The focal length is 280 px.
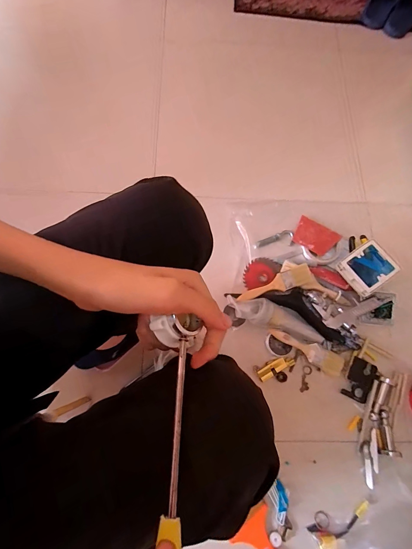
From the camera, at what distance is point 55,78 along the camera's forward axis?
4.880ft

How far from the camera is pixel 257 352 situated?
26.86 inches

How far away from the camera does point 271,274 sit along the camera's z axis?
0.734 m

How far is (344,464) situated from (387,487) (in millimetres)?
100

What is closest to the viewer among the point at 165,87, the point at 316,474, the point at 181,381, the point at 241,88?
the point at 181,381

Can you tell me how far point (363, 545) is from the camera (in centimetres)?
57.6

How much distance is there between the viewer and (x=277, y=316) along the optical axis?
679mm

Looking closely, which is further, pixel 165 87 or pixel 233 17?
pixel 165 87

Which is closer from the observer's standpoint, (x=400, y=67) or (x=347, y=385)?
(x=347, y=385)

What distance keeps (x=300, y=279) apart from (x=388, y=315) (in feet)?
0.756

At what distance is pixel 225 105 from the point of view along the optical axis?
125.3 cm

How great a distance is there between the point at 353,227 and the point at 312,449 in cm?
58.3

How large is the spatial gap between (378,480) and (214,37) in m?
1.486

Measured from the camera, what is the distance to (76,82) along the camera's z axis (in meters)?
1.490

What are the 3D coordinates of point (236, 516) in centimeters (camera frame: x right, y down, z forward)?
(2.3, 18.0, 21.3)

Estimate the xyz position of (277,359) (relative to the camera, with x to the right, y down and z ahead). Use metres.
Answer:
(0.166, 0.200, 0.673)

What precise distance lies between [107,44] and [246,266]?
1428mm

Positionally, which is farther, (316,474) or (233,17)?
(233,17)

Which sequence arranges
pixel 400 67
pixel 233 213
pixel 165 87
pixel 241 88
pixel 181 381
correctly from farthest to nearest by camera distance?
1. pixel 165 87
2. pixel 241 88
3. pixel 400 67
4. pixel 233 213
5. pixel 181 381

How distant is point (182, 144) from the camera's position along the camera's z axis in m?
1.382

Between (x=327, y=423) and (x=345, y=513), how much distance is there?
17.3cm

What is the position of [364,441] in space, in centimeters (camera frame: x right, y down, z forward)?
(34.8, 36.9, 64.7)

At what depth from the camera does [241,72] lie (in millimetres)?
1124
